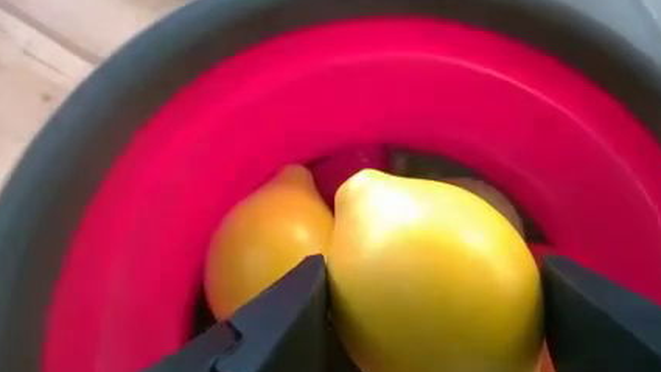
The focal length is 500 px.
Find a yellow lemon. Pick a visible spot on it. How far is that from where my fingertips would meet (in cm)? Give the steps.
Where the fingertips would meet: at (442, 271), depth ~ 10.9 cm
Yellow lemon: at (434, 274), depth ~ 8.8 cm
Forward = object depth - fingertip depth = 8.8 - 10.9 = -2.1 cm
Right of the fingertips ~ -0.3 cm
Down from the fingertips ~ -0.3 cm
Straight-line distance = sqrt(forward**2 + right**2 + down**2) = sqrt((-2.1)**2 + (-0.3)**2 + (-0.3)**2) = 2.1 cm
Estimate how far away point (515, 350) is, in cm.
9.1
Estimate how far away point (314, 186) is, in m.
0.170
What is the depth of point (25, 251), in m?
0.100
